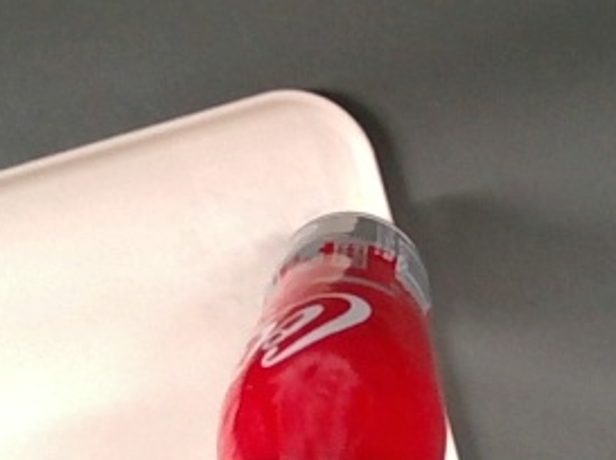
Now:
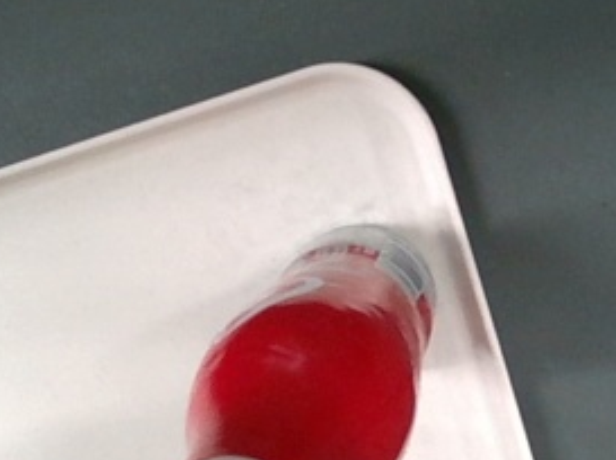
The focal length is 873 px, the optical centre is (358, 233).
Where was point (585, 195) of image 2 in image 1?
[501, 208]
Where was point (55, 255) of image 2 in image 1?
[49, 246]
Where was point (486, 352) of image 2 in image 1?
hidden
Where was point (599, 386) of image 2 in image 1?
[510, 372]
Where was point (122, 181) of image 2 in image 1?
[108, 184]
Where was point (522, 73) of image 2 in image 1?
[449, 103]
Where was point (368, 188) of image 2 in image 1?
[317, 196]
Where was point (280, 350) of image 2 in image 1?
moved
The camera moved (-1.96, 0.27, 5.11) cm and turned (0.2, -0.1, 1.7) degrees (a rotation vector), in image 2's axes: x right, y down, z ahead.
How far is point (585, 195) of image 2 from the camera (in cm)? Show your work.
Same point in image 1: (501, 208)
Lens distortion: small
With the camera's turn undone = (501, 208) rotated by (-0.2, 0.1, -1.7) degrees = (502, 207)
Disparity in x = 502 - 585 = -83 px
Pixels from centre = 502 - 358 = 144 px
Depth = (focal length × move right - pixels from centre × move ahead) / disparity = (873 × (-1.96) - 144 × 5.11) / (-83) = (-1711.08 - 735.84) / (-83) = -2446.92 / (-83) = 29.5 cm
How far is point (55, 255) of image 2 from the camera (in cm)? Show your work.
Same point in image 1: (49, 246)
Lens distortion: small
With the camera's turn undone = (49, 246) rotated by (-0.2, 0.1, -1.7) degrees = (51, 258)
Disparity in x = 51 - 55 = -4 px, too small to triangulate
Depth ≈ 31.2 cm
